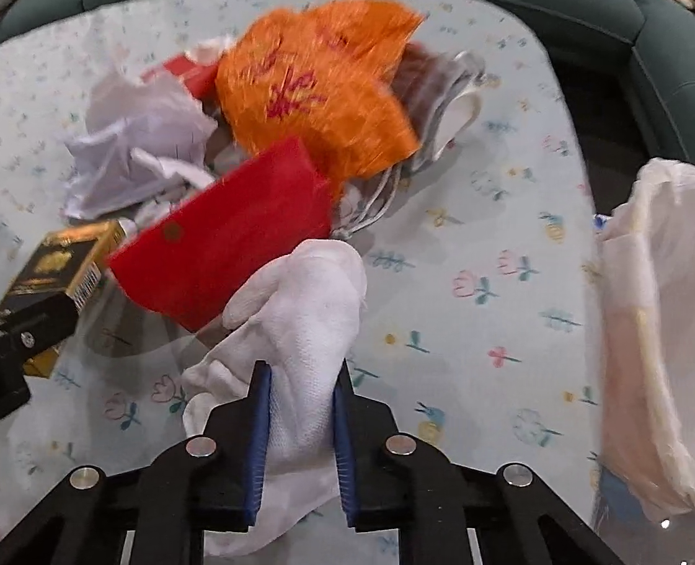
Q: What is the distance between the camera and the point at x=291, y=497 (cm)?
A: ~10.8 cm
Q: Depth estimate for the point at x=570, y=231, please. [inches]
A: ~8.0 in
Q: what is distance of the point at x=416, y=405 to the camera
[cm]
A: ~16.7 cm
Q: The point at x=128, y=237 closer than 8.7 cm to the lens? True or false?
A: false
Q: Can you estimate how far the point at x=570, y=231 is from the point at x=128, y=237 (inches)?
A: ~10.0 in
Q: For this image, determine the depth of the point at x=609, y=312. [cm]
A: ~17.5 cm
